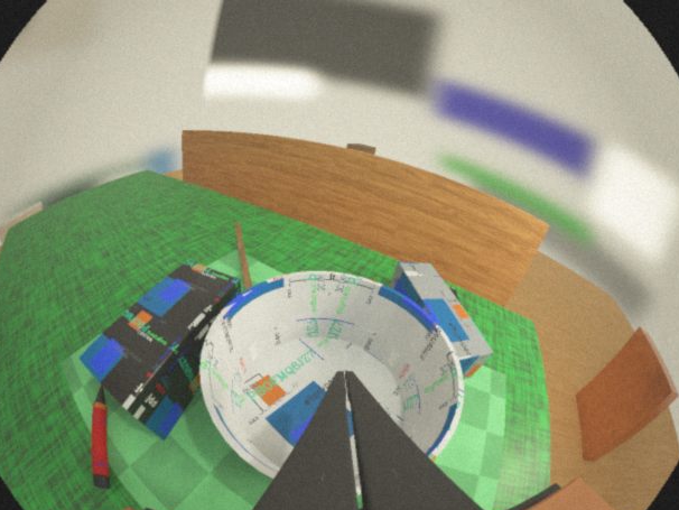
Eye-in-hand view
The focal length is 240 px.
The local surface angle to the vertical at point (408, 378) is 9°.
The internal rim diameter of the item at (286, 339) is 7.0 inches.
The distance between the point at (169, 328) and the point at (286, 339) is 4.8 inches.
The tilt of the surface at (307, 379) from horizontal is 0°.
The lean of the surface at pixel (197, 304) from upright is 90°.
